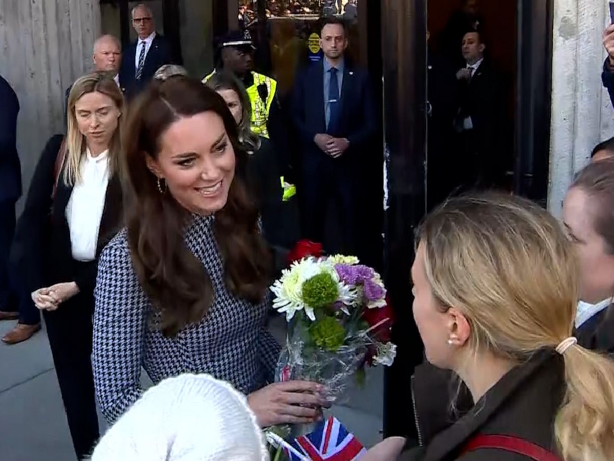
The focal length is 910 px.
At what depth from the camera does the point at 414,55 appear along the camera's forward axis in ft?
7.48

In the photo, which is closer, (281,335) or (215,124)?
(215,124)

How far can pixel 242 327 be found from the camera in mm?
2307

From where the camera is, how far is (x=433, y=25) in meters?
7.90

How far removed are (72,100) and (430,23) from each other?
462 centimetres

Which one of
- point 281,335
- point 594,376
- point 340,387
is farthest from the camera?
point 281,335

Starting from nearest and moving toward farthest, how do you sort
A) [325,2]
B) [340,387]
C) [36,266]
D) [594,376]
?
[594,376] < [340,387] < [36,266] < [325,2]

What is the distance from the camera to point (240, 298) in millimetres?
2297

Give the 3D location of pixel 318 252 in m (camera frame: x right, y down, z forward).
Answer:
(0.03, 0.05, 2.23)

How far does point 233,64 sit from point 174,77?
4205mm

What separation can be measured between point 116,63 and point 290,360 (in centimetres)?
456

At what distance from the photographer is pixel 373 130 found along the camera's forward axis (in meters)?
6.02

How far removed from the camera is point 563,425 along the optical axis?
4.63 feet

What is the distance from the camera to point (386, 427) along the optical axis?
2686mm

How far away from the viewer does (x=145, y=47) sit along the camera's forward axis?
701cm

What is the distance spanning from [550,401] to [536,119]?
2.51m

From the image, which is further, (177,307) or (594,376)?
(177,307)

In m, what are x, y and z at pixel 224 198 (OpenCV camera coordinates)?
(-0.20, -0.08, 2.22)

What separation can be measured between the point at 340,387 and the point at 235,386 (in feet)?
1.15

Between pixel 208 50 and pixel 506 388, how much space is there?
700 centimetres

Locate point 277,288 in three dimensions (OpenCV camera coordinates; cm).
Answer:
(-7, 13, 208)

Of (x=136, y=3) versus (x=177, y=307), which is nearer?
(x=177, y=307)

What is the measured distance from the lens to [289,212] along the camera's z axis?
5.51m
